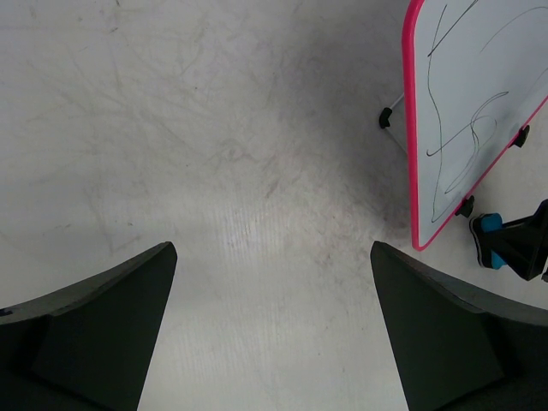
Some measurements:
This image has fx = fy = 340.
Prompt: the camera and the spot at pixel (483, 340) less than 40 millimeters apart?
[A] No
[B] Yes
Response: A

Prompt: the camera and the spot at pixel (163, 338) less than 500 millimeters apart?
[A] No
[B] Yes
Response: B

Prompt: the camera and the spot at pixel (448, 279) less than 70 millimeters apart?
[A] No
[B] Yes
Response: A

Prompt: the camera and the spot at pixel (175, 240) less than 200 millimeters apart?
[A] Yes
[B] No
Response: B

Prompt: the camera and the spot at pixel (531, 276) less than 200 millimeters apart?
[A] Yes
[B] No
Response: B

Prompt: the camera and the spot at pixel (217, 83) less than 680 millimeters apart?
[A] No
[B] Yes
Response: B

